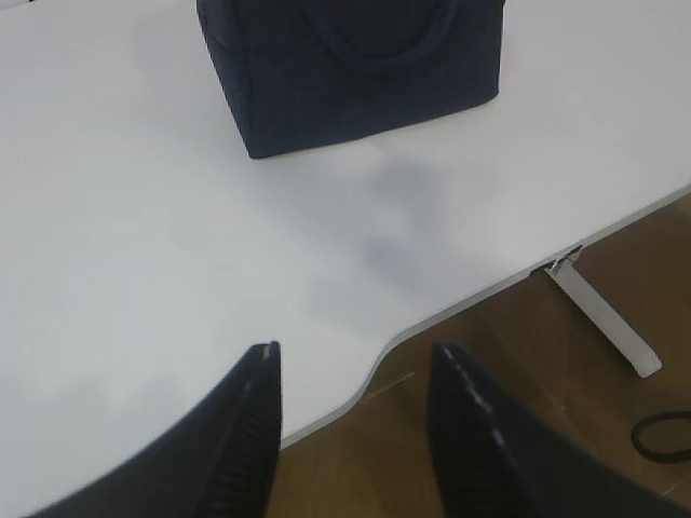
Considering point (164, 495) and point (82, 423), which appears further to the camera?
point (82, 423)

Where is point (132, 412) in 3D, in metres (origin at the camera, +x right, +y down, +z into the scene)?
(-0.127, 0.099, 0.313)

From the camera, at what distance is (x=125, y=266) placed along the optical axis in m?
0.379

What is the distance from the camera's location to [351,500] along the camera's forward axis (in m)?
0.913

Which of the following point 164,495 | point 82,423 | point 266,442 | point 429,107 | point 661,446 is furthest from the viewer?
point 661,446

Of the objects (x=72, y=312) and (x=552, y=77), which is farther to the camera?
(x=552, y=77)

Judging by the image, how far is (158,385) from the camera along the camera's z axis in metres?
0.323

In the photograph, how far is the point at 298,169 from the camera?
448 millimetres

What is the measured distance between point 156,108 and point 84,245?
16.3 centimetres

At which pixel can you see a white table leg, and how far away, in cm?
[605, 319], 108.3 cm

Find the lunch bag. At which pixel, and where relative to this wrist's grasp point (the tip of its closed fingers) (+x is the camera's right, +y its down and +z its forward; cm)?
(356, 66), offset (0.4, -17.1, 29.4)

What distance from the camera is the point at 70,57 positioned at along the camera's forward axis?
0.538 m

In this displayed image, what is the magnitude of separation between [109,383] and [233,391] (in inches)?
10.61

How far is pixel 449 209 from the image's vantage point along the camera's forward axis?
424mm

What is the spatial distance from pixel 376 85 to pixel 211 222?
0.174 meters

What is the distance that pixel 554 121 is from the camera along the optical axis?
499 millimetres

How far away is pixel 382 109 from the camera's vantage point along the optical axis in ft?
1.501

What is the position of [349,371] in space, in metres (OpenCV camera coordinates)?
(0.000, 0.081, 0.335)

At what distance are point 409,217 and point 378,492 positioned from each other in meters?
0.675
